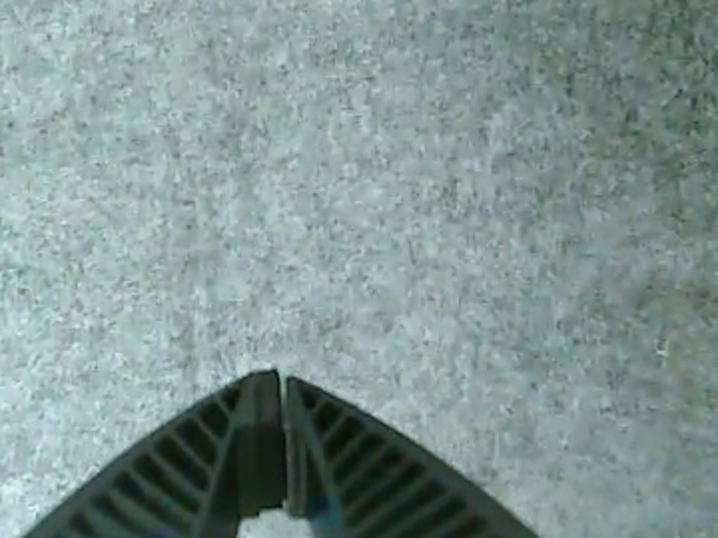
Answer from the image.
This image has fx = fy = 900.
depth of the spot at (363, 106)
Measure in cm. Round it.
roughly 26 cm
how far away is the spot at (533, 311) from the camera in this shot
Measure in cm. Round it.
roughly 27 cm
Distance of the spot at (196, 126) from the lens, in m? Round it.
roughly 0.27 m
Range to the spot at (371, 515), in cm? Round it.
roughly 10 cm
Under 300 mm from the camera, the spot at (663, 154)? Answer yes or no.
yes
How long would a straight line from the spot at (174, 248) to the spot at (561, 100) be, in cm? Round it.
roughly 12 cm
